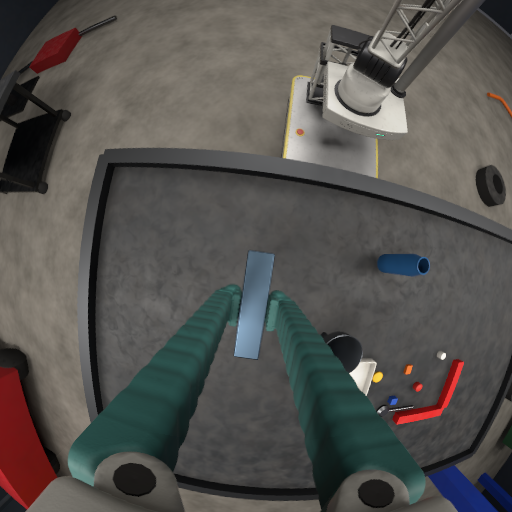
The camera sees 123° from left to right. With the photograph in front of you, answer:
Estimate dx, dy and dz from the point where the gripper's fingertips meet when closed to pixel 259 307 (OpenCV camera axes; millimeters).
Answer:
(7, -1, -9)

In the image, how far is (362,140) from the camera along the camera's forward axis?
1.091m

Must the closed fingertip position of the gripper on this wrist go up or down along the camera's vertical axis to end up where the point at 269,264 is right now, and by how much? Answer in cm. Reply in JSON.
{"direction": "up", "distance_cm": 5.4}

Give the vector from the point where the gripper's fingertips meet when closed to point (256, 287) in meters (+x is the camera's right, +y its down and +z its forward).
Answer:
(0.004, -0.026, -0.010)

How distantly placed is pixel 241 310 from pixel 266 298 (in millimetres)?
34

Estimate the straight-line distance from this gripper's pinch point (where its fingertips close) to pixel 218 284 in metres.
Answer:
0.246

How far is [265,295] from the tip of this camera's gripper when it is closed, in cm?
2.4

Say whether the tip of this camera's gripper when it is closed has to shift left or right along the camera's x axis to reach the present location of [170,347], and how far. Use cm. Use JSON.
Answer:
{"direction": "left", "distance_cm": 4.0}

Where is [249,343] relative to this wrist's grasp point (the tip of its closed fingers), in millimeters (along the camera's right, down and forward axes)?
(-5, 47, -8)

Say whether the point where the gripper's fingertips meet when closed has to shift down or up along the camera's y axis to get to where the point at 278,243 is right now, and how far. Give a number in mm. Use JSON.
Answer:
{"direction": "up", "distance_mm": 92}

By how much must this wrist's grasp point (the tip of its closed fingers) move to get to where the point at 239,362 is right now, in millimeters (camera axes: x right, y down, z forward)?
(-36, 190, 232)

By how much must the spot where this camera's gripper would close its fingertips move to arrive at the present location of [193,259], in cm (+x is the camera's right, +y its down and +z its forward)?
(-13.9, -5.6, 23.2)

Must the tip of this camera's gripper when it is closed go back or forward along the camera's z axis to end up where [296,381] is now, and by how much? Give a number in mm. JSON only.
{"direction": "back", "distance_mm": 171}

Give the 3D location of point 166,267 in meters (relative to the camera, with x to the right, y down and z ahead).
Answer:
(-0.209, 0.027, 0.529)

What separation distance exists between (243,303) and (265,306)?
0.027m

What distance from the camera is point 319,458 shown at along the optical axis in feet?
0.207

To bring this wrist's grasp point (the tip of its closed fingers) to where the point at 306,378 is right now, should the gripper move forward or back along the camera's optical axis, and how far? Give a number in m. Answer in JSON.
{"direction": "back", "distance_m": 0.187}

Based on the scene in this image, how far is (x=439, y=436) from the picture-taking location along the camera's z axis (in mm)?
523

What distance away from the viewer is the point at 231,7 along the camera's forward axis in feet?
4.510

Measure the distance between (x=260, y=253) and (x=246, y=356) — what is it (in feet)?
0.439
